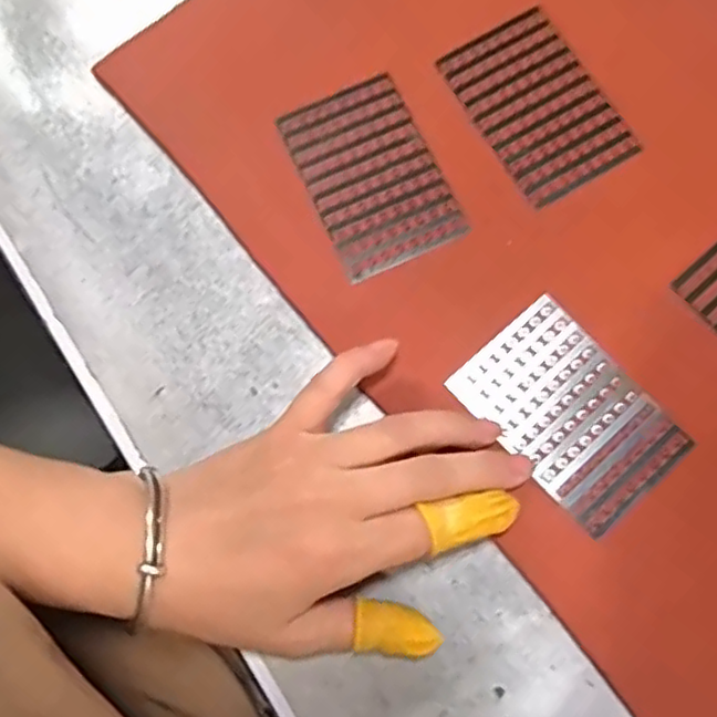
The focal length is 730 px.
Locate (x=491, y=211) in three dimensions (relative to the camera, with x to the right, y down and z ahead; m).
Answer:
(0.057, -0.063, 0.312)

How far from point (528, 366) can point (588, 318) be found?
0.106 feet

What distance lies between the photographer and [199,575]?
0.822 feet

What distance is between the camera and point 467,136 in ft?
1.05

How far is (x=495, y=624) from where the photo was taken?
281 mm

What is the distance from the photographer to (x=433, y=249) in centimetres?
31.0

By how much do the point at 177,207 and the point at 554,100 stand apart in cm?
17.5

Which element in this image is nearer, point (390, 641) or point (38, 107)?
point (390, 641)

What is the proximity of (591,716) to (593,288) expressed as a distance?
168mm

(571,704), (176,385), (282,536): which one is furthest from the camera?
(176,385)

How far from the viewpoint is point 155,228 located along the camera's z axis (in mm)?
328

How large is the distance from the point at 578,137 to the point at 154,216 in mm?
191

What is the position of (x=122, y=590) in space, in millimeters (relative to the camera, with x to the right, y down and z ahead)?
(-85, 83, 264)

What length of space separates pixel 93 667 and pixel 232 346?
6.16 inches

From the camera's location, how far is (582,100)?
322 mm

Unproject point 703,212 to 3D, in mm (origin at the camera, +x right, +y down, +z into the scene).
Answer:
(147, -62, 306)

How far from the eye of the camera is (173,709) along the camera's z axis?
33.9 centimetres

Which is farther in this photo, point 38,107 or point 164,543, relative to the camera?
point 38,107

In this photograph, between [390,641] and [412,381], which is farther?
[412,381]

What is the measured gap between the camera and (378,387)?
297mm

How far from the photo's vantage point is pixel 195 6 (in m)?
0.35

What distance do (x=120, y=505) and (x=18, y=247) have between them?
135 mm

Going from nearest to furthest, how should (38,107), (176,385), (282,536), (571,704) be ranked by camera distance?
1. (282,536)
2. (571,704)
3. (176,385)
4. (38,107)
